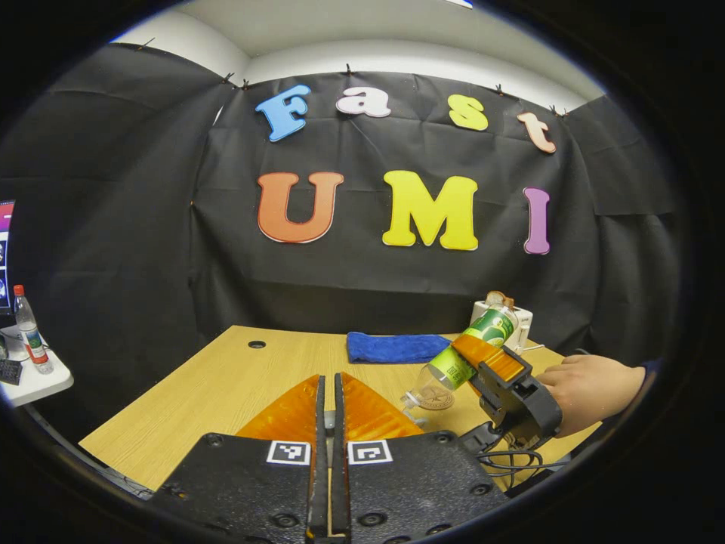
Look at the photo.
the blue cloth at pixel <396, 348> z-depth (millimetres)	669
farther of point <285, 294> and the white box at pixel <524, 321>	point <285, 294>
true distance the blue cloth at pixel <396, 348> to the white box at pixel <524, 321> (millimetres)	396
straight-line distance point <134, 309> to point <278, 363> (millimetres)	533
